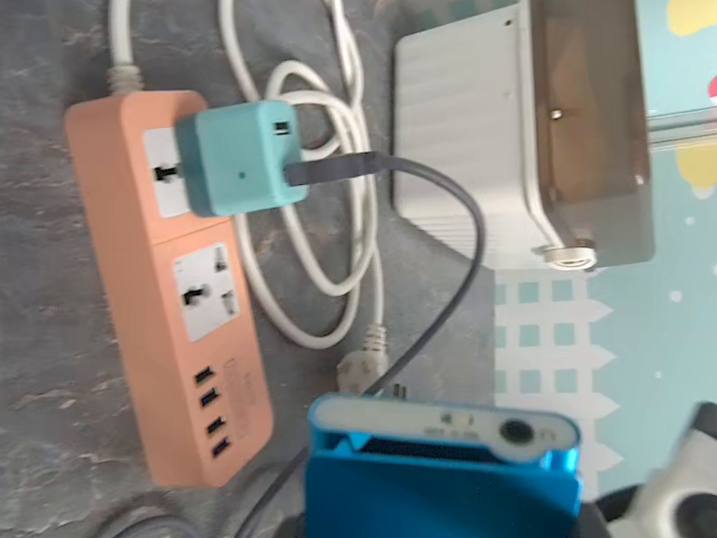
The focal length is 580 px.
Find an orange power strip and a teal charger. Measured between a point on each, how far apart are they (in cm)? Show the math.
Orange power strip: at (170, 267), depth ≈ 23.2 cm
Teal charger: at (239, 142), depth ≈ 22.9 cm
Gap in the image plane ≈ 5.5 cm
Depth gap = 23.2 - 22.9 = 0.3 cm
Straight-line distance = √(gap in the image plane² + depth gap²) = √(5.5² + 0.3²) = 5.5 cm
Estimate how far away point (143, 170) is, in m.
0.224
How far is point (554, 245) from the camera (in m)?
0.560
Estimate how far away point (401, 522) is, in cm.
8.2
